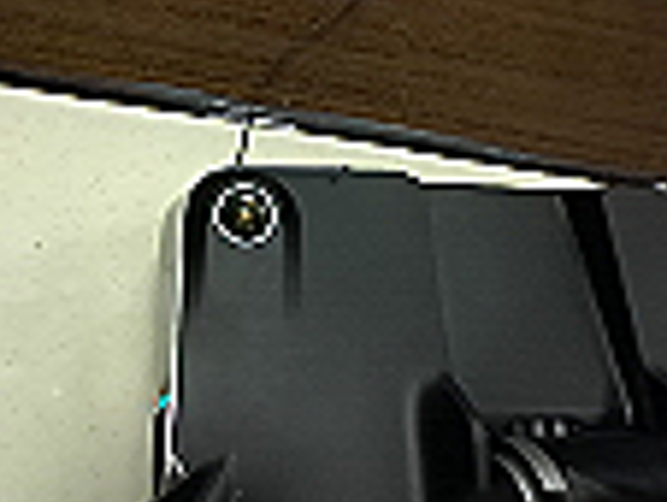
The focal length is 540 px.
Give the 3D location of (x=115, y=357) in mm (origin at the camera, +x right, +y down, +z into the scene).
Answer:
(-258, 126, 623)

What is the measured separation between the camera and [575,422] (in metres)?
0.51

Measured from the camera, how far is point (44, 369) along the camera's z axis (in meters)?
0.58

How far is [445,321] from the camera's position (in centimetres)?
51.3

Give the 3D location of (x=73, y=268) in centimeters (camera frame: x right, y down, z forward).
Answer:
(-31.3, 2.1, 63.2)

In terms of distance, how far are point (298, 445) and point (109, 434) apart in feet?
1.06

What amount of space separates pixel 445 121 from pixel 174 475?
66.9 centimetres

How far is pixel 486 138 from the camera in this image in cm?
87.7

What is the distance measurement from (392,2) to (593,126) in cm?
40.0

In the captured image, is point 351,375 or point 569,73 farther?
point 569,73

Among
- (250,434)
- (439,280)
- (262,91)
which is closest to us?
(250,434)

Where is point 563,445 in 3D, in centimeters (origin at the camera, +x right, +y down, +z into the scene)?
(17.1, 14.6, 40.6)

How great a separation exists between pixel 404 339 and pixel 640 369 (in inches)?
9.34

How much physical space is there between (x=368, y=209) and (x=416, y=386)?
16.8 cm

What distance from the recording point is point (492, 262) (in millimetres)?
555

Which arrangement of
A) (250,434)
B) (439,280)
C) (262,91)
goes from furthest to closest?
(262,91) → (439,280) → (250,434)

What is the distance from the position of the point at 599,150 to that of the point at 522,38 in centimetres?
23.1

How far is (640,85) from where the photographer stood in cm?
96.6

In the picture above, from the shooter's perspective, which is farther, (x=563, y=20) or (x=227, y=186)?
(x=563, y=20)

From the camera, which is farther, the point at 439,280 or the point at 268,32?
the point at 268,32

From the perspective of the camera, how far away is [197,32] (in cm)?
78.7

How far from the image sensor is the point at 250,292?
1.519 ft

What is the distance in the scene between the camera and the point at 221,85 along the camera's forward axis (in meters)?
0.79
